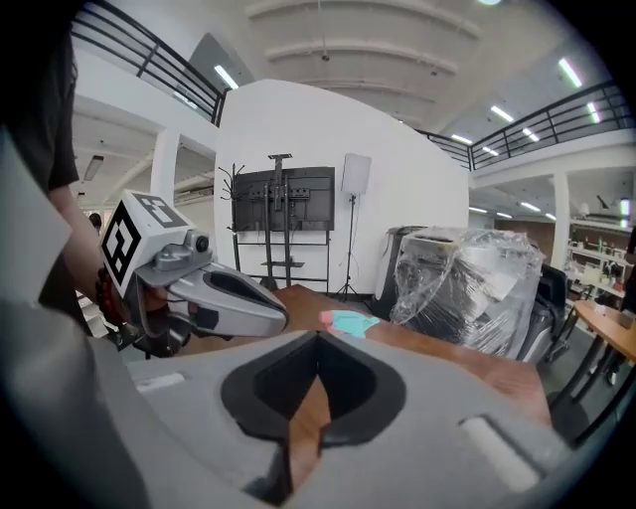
Pixel 293,312 lies at roughly 0.51 meters from the camera.
The depth of pixel 329,166 is 1.55 meters.
The camera sees pixel 296,196 at a depth of 1.40 meters.
Depth-wise, of pixel 265,283 and pixel 240,231, the nearer is pixel 240,231.
The distance from the camera to pixel 323,142 is 1.52 meters.
From pixel 323,142 to pixel 296,196 it is 0.80 meters.
The direct distance between pixel 329,166 and pixel 265,283 works out to 1.61 meters.
Measured from the camera, pixel 408,141 is 1.47 meters away.
